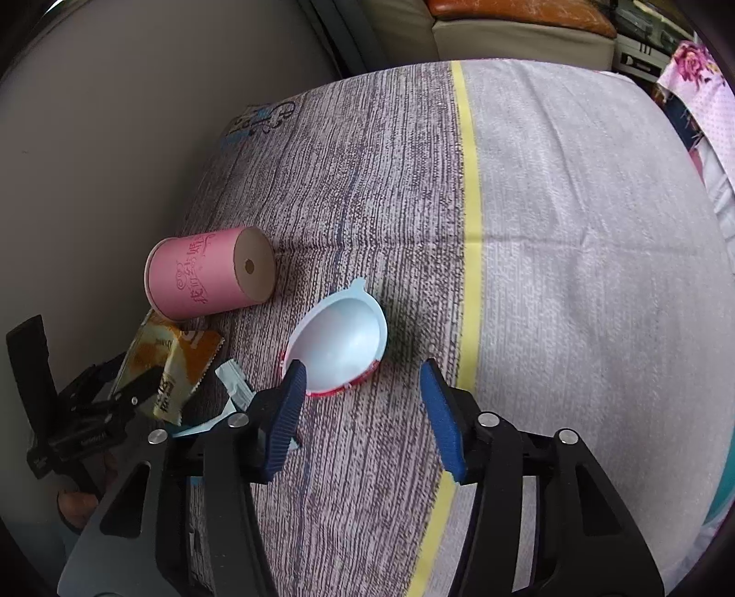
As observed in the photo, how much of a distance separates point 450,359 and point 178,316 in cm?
18.6

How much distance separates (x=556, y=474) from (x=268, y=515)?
0.633 ft

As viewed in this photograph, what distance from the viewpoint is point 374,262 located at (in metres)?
0.18

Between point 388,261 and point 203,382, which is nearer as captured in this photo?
point 388,261

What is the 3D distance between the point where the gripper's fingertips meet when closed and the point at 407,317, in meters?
0.05

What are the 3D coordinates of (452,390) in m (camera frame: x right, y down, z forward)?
(0.031, 0.033, 0.092)

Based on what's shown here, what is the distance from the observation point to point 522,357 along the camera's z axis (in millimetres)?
130

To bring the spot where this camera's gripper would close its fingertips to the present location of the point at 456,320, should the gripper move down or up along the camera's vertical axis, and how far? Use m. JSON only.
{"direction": "up", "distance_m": 0.023}

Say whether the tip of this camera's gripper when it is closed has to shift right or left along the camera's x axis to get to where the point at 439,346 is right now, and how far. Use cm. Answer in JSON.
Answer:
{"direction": "right", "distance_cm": 4.0}

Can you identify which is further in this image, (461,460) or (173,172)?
(173,172)

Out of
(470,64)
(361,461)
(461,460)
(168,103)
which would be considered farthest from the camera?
(168,103)

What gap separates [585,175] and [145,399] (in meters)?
0.36

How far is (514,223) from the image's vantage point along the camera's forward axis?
0.15m

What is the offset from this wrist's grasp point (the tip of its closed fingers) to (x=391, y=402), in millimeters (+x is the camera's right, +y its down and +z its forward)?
(15, 22, 20)

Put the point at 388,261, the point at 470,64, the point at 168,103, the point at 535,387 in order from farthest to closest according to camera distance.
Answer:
the point at 168,103, the point at 470,64, the point at 388,261, the point at 535,387

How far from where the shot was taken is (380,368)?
157 mm

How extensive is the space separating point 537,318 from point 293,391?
127mm

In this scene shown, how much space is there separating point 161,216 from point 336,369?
38.6cm

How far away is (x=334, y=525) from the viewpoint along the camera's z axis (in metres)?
0.14

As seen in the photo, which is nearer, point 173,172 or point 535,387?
point 535,387

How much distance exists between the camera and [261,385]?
0.595 ft

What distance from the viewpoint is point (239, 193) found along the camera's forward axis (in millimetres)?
255

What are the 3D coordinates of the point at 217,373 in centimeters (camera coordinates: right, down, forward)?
(-11.1, 5.9, 19.0)

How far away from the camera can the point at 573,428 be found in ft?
0.35

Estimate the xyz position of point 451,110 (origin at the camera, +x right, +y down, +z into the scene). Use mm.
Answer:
(75, -157, 192)

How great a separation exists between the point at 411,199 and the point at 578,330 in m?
0.13

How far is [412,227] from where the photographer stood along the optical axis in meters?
0.17
